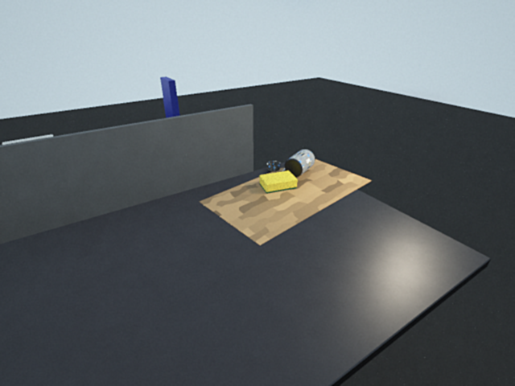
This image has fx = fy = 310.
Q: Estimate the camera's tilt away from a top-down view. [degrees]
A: 60°
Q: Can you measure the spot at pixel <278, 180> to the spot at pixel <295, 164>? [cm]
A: 10.9 cm
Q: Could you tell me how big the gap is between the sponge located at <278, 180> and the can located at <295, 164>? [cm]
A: 2.2 cm
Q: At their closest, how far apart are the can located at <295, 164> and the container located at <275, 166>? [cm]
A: 3.4 cm
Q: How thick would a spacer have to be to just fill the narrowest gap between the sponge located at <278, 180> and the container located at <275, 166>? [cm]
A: 7.4 cm
